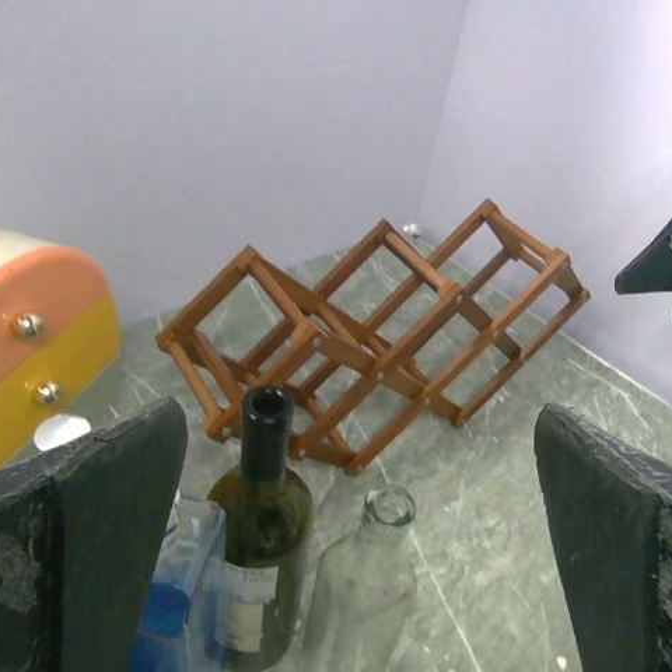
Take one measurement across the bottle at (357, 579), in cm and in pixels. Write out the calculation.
Actual span: about 6.1 cm
Endpoints: (318, 571), (414, 591)
Span in pixels = sqrt((414 - 318)^2 + (591 - 571)^2) = 98 px
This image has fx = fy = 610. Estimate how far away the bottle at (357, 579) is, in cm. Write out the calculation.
Distance = focal length * actual span / span in pixels = 610 * 6.1 / 98 = 38.0 cm
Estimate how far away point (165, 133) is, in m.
0.692
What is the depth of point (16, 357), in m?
0.475
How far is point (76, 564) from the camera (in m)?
0.096
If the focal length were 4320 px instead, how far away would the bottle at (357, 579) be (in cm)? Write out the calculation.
Distance = focal length * actual span / span in pixels = 4320 * 6.1 / 98 = 268.9 cm
